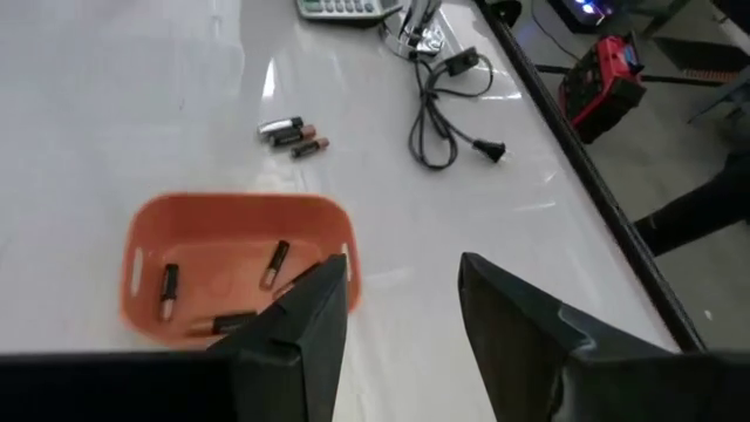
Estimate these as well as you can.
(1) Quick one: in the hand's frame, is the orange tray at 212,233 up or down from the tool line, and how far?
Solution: The TCP, moving up or down in the tool frame to center on the orange tray at 212,233, needs to go 70 mm down.
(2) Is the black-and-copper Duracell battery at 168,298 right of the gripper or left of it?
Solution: The lateral correction needed for the black-and-copper Duracell battery at 168,298 is to the left.
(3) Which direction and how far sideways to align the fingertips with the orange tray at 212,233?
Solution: The lateral shift required before the jaws line up with the orange tray at 212,233 is 141 mm left.
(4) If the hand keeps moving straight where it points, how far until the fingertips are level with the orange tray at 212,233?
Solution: In the pointing direction, the distance still to close between the jaws and the orange tray at 212,233 is 187 mm.
